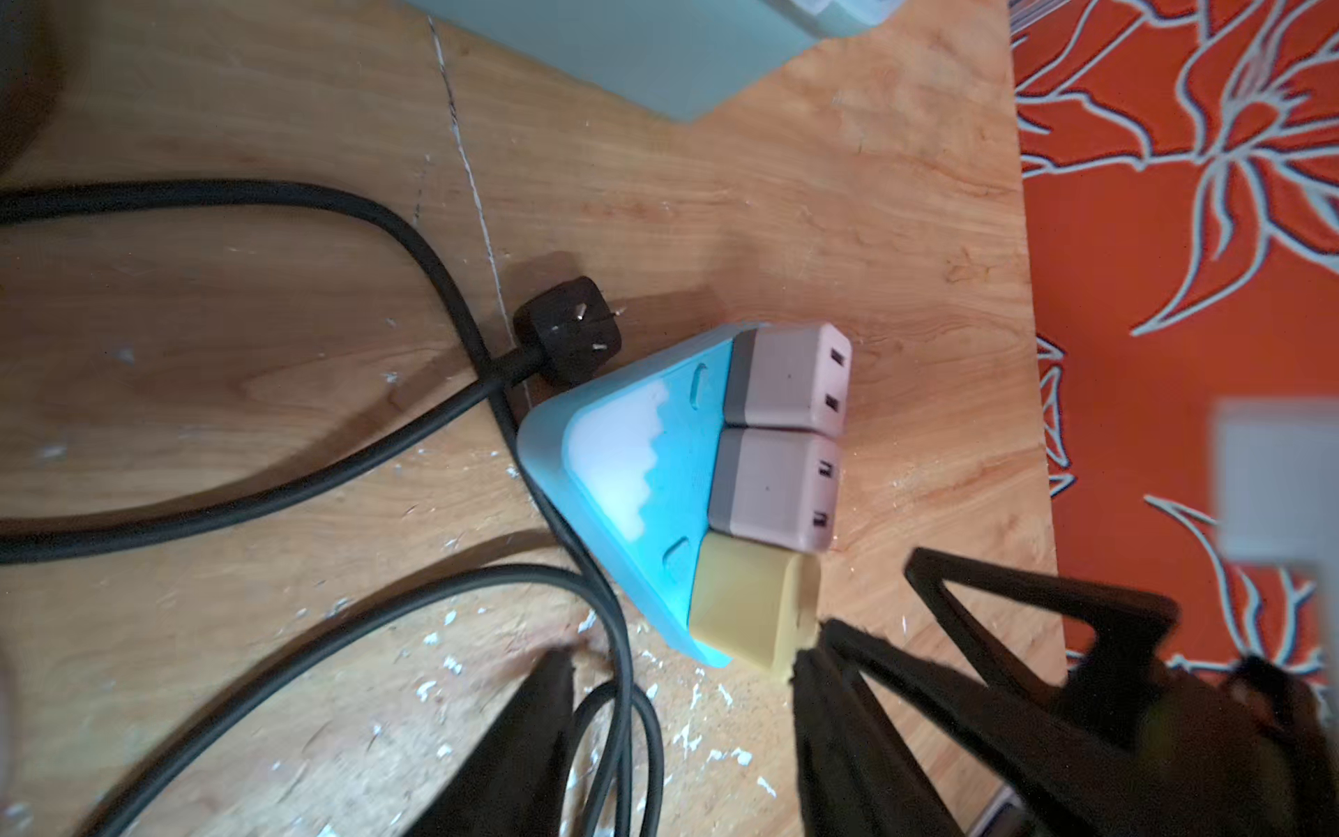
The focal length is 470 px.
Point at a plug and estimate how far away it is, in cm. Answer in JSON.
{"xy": [774, 480], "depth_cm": 18.2}
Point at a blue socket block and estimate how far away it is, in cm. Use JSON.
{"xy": [616, 446], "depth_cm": 16.8}
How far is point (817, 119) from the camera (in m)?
0.306
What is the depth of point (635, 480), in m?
0.173
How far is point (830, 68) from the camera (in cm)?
31.5
